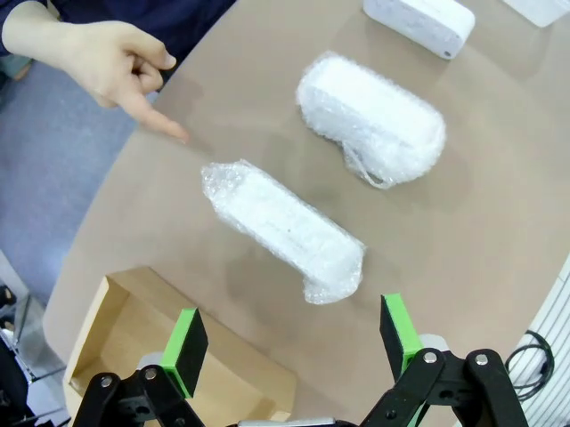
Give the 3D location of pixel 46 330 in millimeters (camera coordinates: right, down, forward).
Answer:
(-408, 189, 415)

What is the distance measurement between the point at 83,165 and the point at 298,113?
1486 mm

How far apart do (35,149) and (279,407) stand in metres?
1.99

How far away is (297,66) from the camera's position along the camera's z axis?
379 millimetres

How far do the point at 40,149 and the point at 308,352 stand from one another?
191.5 centimetres

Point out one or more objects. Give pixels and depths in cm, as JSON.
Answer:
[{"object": "cardboard box", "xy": [126, 338], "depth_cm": 39.3}]

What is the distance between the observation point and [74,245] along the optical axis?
1.347 feet

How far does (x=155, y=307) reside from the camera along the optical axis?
0.31 metres

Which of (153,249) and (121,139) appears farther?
(121,139)

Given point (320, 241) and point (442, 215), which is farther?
point (442, 215)

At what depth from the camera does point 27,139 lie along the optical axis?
1486mm

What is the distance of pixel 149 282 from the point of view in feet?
1.18

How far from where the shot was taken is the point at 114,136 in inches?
55.00

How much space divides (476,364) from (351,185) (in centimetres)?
29.8

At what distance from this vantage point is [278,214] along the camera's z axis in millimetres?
299

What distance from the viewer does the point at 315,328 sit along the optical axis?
1.212 ft

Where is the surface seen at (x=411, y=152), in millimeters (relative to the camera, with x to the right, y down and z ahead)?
(114, -62, 282)

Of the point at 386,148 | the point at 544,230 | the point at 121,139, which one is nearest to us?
the point at 386,148
